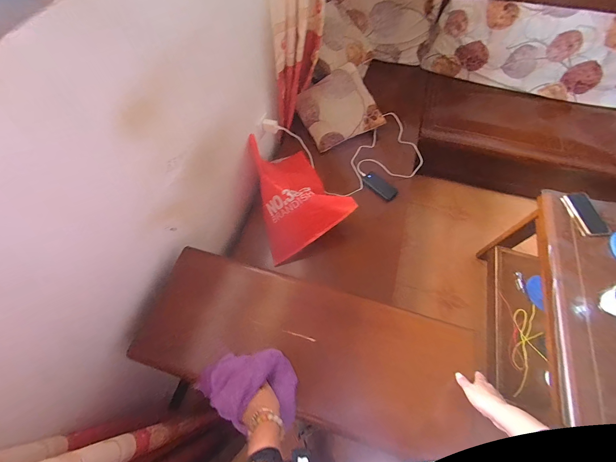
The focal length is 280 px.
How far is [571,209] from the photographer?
35.18 inches

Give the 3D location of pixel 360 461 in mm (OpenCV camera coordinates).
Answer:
(102, 448, 543)

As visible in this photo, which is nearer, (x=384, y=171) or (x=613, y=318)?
(x=613, y=318)

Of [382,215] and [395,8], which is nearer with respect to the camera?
[382,215]

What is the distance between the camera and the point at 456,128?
175.8 centimetres

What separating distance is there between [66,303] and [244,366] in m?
0.375

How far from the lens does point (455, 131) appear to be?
69.57 inches

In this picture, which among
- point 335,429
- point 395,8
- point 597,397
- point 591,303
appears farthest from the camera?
point 395,8

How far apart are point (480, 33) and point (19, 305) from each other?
1.896 meters

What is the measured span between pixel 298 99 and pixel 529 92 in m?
1.237

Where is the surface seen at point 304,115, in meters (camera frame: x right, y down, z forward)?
(-0.018, -0.542, 1.312)

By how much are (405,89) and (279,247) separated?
130.9 centimetres

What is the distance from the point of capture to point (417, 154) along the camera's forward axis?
4.191ft

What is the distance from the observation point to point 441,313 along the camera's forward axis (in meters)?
1.255

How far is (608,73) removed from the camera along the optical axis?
1.302 metres

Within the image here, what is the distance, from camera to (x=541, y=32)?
1292 millimetres

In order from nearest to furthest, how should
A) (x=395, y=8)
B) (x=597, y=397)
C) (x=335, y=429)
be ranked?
(x=335, y=429), (x=597, y=397), (x=395, y=8)

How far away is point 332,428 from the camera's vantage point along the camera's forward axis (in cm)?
56.0

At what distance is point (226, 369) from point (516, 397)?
992 millimetres

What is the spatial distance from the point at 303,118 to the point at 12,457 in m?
1.328

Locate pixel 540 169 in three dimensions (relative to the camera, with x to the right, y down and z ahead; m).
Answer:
(1.084, -0.284, 1.299)

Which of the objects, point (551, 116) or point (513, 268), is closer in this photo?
point (513, 268)

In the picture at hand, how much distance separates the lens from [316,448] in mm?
535
